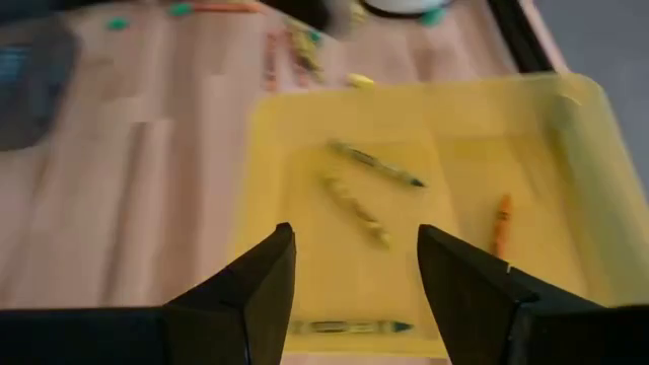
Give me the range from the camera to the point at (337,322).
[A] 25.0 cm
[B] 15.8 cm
A

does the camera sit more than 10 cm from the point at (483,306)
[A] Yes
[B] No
B

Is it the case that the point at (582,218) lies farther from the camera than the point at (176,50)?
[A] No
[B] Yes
A

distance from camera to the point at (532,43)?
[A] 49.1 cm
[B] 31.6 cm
B

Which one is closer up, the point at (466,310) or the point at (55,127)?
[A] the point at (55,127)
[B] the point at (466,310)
B

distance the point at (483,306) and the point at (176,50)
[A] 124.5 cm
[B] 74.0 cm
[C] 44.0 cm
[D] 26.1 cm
C

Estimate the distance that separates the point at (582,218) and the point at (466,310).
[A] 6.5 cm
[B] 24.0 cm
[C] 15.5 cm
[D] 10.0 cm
B

